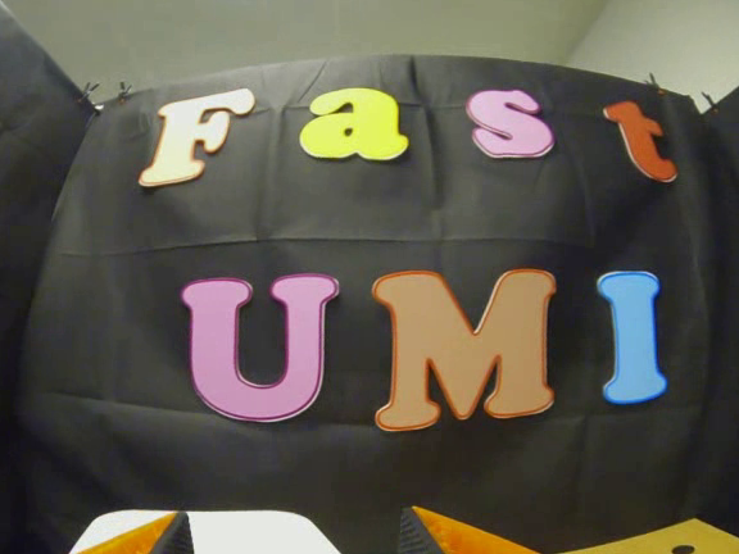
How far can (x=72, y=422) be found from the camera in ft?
2.063

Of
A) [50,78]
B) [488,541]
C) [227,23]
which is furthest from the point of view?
[227,23]

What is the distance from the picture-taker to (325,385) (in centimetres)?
66.7

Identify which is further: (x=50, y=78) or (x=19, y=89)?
(x=50, y=78)

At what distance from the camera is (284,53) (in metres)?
1.423

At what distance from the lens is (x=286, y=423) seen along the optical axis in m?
0.655

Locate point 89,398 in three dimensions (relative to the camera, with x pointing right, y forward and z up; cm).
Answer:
(-57.2, 65.5, -27.5)

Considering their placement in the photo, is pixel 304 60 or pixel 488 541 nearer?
pixel 488 541

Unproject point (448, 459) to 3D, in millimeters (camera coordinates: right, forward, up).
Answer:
(150, 631, -352)

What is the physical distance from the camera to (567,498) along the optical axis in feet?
1.970

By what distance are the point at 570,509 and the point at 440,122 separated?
0.922 meters

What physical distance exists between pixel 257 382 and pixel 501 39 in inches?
62.96

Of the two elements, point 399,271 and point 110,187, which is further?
point 110,187

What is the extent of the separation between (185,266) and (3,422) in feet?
1.807

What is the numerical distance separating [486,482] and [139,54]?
6.940 ft

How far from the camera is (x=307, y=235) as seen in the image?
2.433 feet

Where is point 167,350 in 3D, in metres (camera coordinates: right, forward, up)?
(-0.384, 0.694, -0.156)

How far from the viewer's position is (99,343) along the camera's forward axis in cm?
69.4

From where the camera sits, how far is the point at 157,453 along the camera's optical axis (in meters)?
0.636

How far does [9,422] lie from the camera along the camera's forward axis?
1.750ft

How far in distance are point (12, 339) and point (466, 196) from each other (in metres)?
0.979

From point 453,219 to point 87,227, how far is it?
796 millimetres

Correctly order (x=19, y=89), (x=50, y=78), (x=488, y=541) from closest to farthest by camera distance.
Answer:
1. (x=488, y=541)
2. (x=19, y=89)
3. (x=50, y=78)
